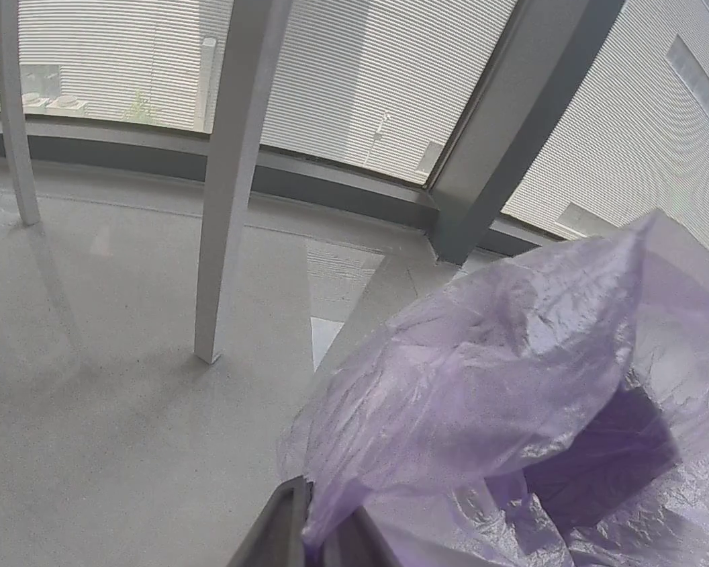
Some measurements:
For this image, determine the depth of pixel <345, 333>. 47.5 cm.
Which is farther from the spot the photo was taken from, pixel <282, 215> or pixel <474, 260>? Pixel <474, 260>.
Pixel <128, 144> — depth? 50.9 cm.
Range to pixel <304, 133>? 63.9 cm.
